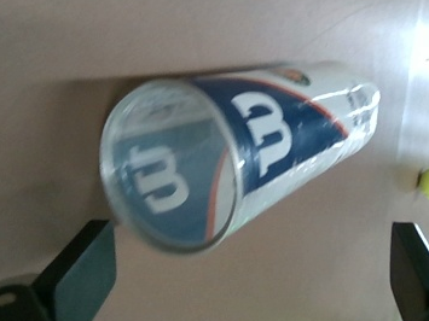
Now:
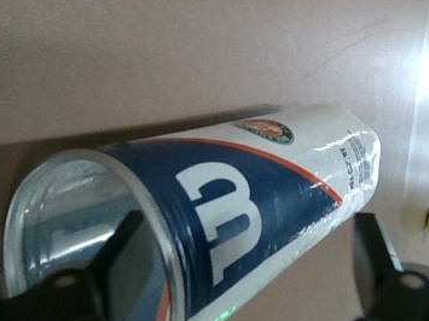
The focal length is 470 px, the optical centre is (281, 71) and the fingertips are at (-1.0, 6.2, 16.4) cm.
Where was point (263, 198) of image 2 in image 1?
[292, 121]
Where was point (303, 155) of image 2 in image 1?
[319, 96]
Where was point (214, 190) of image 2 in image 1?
[258, 111]
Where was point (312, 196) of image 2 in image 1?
[326, 126]
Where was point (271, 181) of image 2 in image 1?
[296, 110]
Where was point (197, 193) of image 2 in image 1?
[247, 112]
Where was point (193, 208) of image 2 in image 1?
[245, 122]
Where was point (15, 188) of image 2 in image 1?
[111, 109]
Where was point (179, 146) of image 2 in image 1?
[229, 81]
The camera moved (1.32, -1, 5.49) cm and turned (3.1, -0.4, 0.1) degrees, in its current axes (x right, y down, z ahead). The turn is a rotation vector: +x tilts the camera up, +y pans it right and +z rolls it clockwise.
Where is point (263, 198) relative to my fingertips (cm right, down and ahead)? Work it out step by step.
Same point in image 1: (292, 121)
Lens distortion: small
With the camera's turn undone = (292, 121) rotated by (-3.1, 0.4, -0.1) degrees = (295, 147)
Shift in y = 147 - 198 = -51 px
Pixels from centre = 147 - 71 = 76 px
Depth = (focal length × move down - pixels from centre × move ahead) / shift = (470 × (-1) - 76 × 5.49) / (-51) = (-470 - 417.24) / (-51) = -887.24 / (-51) = 17.4 cm
Right of the camera = (x - centre x) × depth / focal length = (263 - 281) × 17.4 / 470 = -0.7 cm
Down from the camera = (y - centre y) × depth / focal length = (198 - 71) × 17.4 / 470 = 4.7 cm
From the fingertips = (right, down, depth) - fingertips = (-0.7, 4.7, 17.4) - (-1.0, 6.2, 16.4) = (0.3, -1.5, 1.0) cm
Between the fingers? maybe
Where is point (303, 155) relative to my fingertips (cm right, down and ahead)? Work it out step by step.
Same point in image 1: (319, 96)
Lens distortion: small
With the camera's turn undone = (319, 96) rotated by (-3.1, 0.4, -0.1) degrees = (323, 122)
Shift in y = 122 - 155 = -33 px
Pixels from centre = 122 - 71 = 51 px
Depth = (focal length × move down - pixels from centre × move ahead) / shift = (470 × (-1) - 51 × 5.49) / (-33) = (-470 - 279.99) / (-33) = -749.99 / (-33) = 22.7 cm
Right of the camera = (x - centre x) × depth / focal length = (303 - 281) × 22.7 / 470 = 1.1 cm
Down from the camera = (y - centre y) × depth / focal length = (155 - 71) × 22.7 / 470 = 4.1 cm
From the fingertips = (right, down, depth) - fingertips = (1.1, 4.1, 22.7) - (-1.0, 6.2, 16.4) = (2.1, -2.1, 6.3) cm
Between the fingers? no
